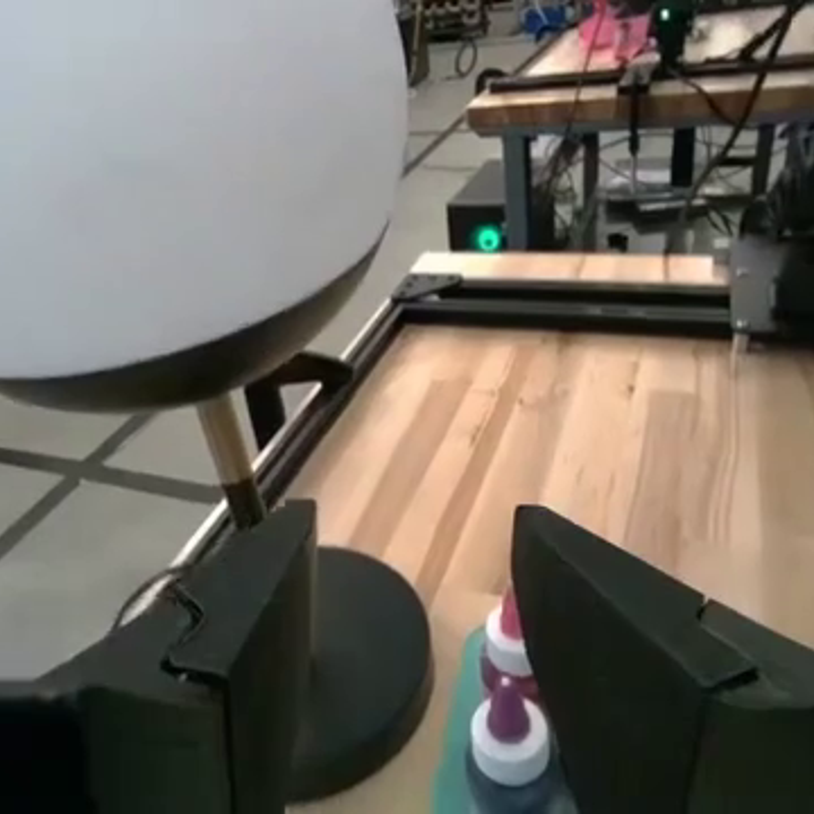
the bottle at (516, 778) left/right from fingers: right by 5.0 cm
EE-frame vertical error the bottle at (516, 778): down by 17.5 cm
